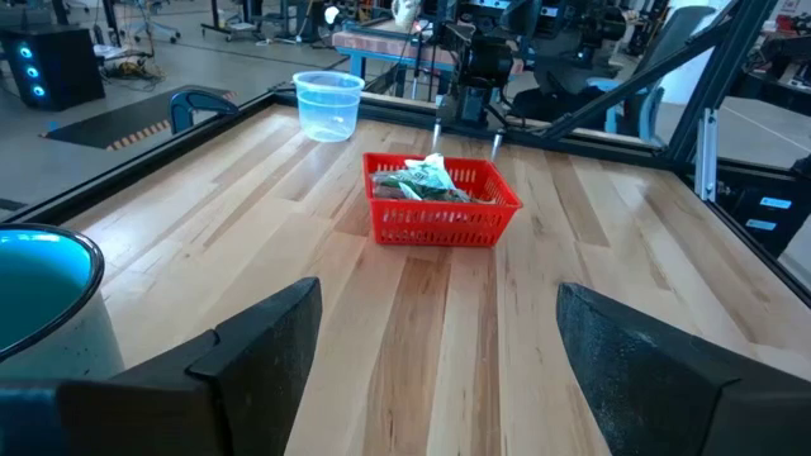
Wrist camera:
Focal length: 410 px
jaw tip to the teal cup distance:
7 inches
